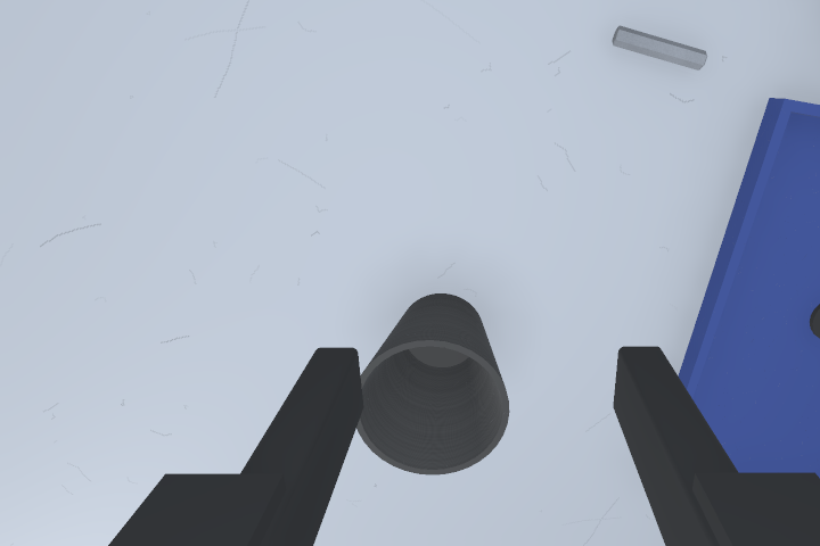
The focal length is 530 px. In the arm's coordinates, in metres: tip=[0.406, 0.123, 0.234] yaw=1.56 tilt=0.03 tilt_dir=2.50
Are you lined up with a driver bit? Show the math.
Driver bit: pixel (659, 48)
Where the gripper would land: (482, 243)
Error right in the picture ≈ 0.087 m
Error up in the picture ≈ 0.101 m
Picture right, in the arm's axes = (cos(yaw), sin(yaw)) = (cos(1.56), sin(1.56)) = (0.011, 1.000)
Picture up, in the arm's axes = (-sin(yaw), cos(yaw)) = (-1.000, 0.011)
Move = error right × picture right + error up × picture up = 0.087 × (0.011, 1.000) + 0.101 × (-1.000, 0.011) = (-0.100, 0.088) m
New position = tip + move = (0.406, 0.123) + (-0.100, 0.088) = (0.306, 0.211) m
Distance to move = √((-0.100)² + 0.088²) = 0.133 m
Lined up (within 0.02 m)? 0.133 ≥ 0.02, so no
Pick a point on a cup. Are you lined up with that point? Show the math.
Cup: pixel (434, 390)
Where the gripper would land: (482, 243)
Error right in the picture ≈ -0.027 m
Error up in the picture ≈ -0.078 m
Picture right, in the arm's axes = (cos(yaw), sin(yaw)) = (cos(1.56), sin(1.56)) = (0.011, 1.000)
Picture up, in the arm's axes = (-sin(yaw), cos(yaw)) = (-1.000, 0.011)
Move = error right × picture right + error up × picture up = -0.027 × (0.011, 1.000) + (-0.078) × (-1.000, 0.011) = (0.078, -0.028) m
New position = tip + move = (0.406, 0.123) + (0.078, -0.028) = (0.484, 0.095) m
Distance to move = √(0.078² + (-0.028)²) = 0.083 m
Lined up (within 0.02 m)? 0.083 ≥ 0.02, so no
